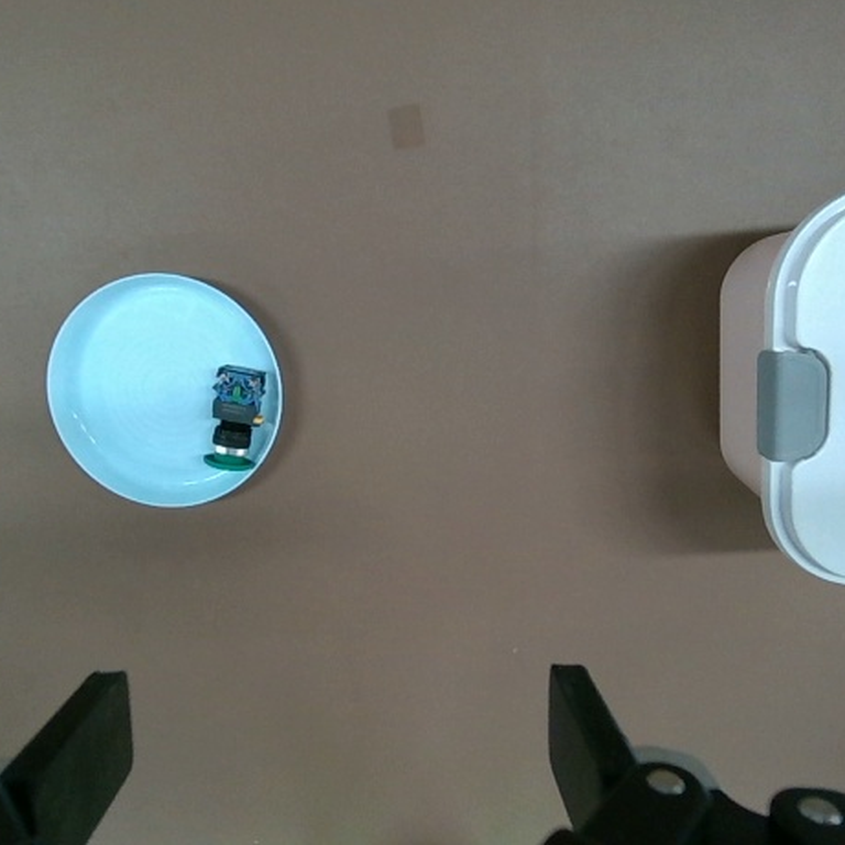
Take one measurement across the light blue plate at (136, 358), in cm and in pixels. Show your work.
Physical span: about 18.4 cm
Opposite edges: (164, 274), (164, 504)
Span in pixels = 504 - 274 = 230 px
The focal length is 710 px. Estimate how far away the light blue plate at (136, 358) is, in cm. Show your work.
Distance = focal length * physical span / span in pixels = 710 * 18.4 / 230 = 56.8 cm
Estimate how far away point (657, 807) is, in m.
0.098
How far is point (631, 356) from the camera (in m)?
0.555
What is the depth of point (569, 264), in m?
0.543
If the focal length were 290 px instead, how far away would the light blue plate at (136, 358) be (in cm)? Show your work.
Distance = focal length * physical span / span in pixels = 290 * 18.4 / 230 = 23.2 cm
